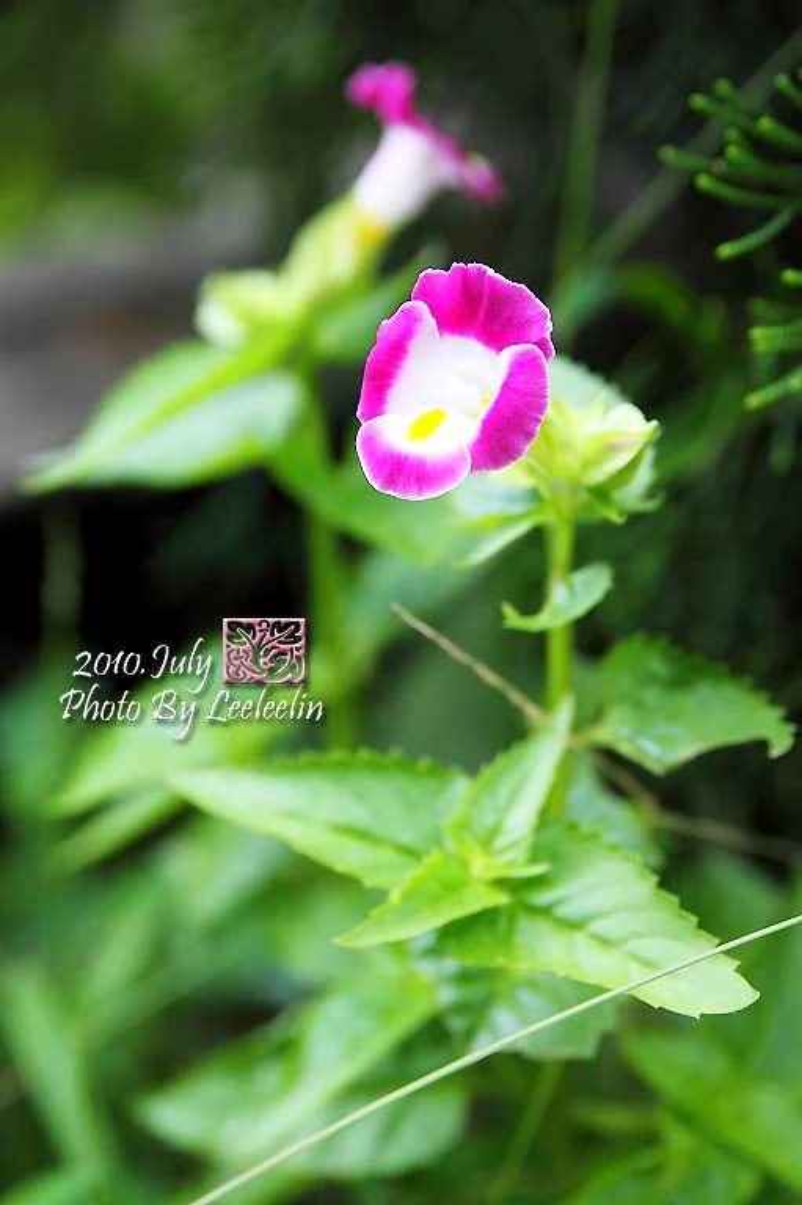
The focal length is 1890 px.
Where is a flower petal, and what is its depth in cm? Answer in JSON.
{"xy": [484, 306], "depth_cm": 23.0}
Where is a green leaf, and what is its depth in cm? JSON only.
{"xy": [600, 928], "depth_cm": 24.0}
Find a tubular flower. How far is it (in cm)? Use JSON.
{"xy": [454, 383], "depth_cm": 23.7}
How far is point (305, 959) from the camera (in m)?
0.36
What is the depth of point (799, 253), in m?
0.34
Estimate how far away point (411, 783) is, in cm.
27.2
